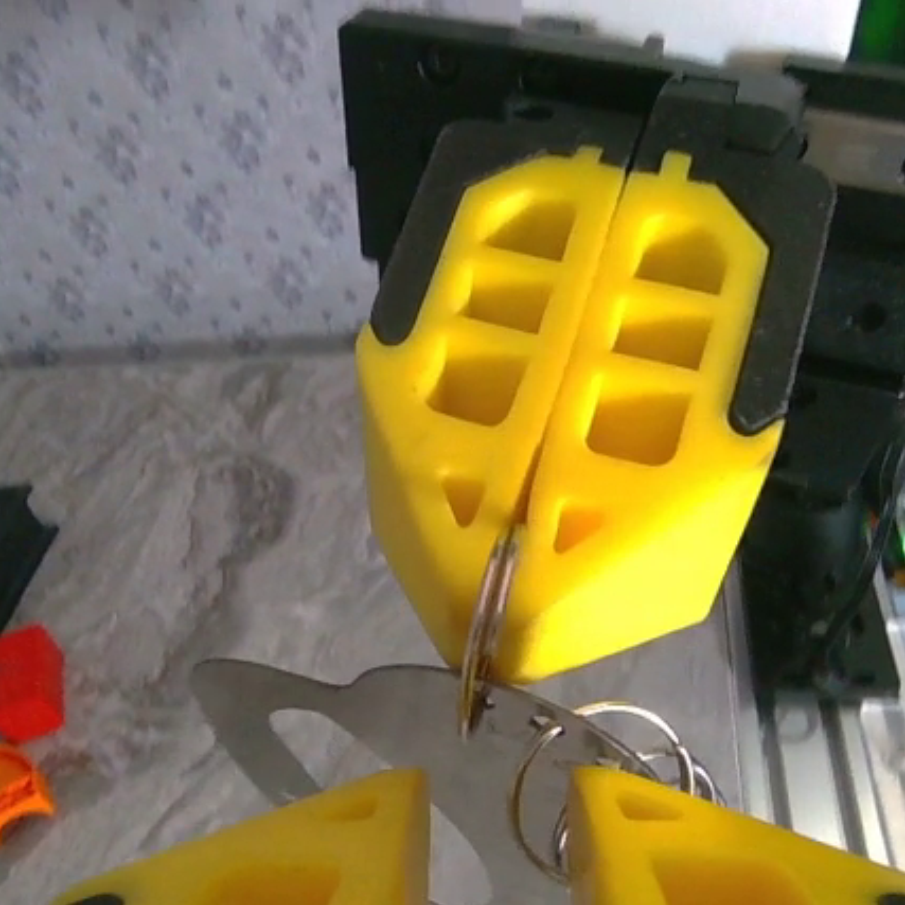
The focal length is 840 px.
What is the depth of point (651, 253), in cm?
10.5
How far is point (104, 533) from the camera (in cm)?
58.8
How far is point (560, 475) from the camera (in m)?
0.091
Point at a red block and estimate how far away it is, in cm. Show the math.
Location: (22, 702)
Endpoints: (24, 628), (24, 740)
Apparent size = 740 - 628 = 112 px
Real size: about 6.5 cm
Depth = focal length * real size / apparent size = 840 * 6.5 / 112 = 48.8 cm
